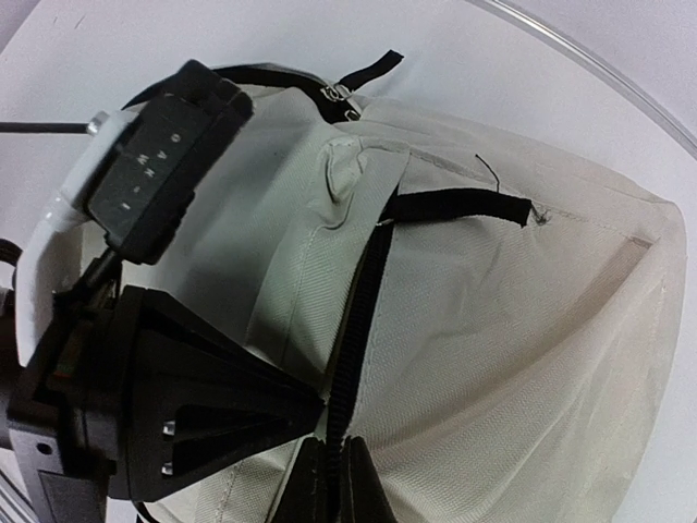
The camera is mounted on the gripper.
Q1. Depth of the surface at column 157, row 485 from the viewer (m)? Leave out the unit.
A1. 0.103

Q2. bag visible? (Y/N)
A2. Y.

